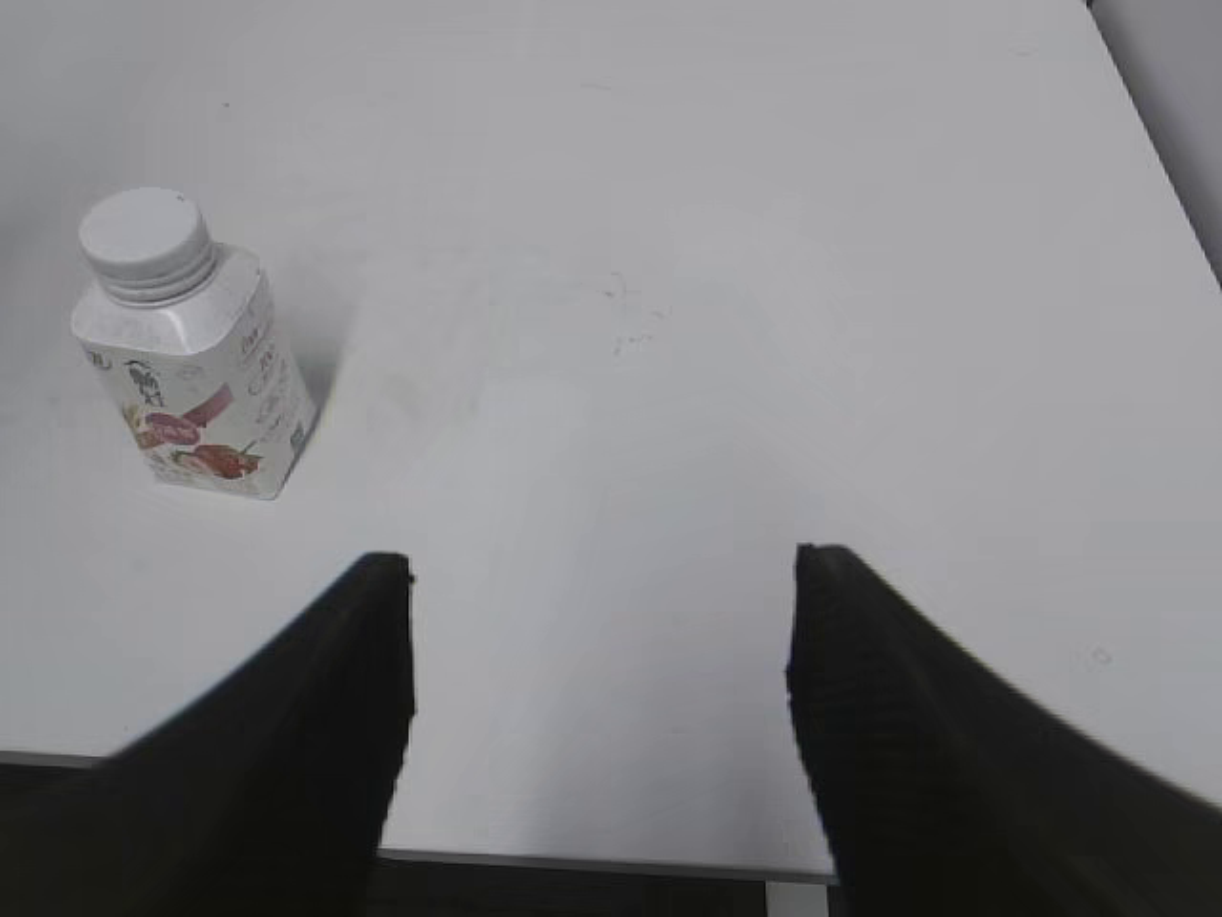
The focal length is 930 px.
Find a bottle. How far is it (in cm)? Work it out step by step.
Position in the image: (172, 319)
Edge pixels: (110, 391), (273, 302)
Span in pixels = √((273 - 110)² + (391 - 302)²) = 186 px
Physical span ≈ 6.3 cm
Distance from the camera = focal length · physical span / span in pixels = 930 · 6.3 / 186 = 31.5 cm
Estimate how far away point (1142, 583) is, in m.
0.384
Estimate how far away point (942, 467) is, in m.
0.413
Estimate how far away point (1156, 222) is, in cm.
51.2
